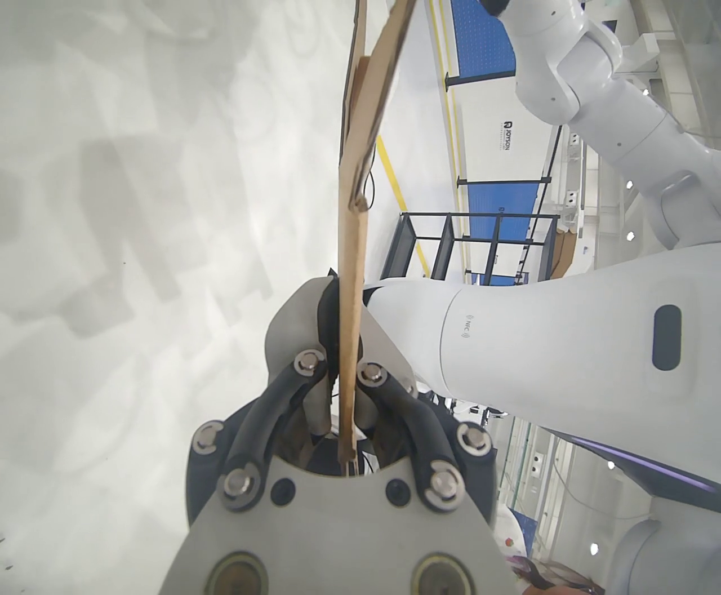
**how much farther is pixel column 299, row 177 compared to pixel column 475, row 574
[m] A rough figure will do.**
0.28

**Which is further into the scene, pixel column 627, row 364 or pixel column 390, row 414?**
pixel column 627, row 364

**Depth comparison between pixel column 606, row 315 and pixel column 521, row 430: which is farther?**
pixel column 521, row 430

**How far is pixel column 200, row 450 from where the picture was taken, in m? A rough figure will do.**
0.07

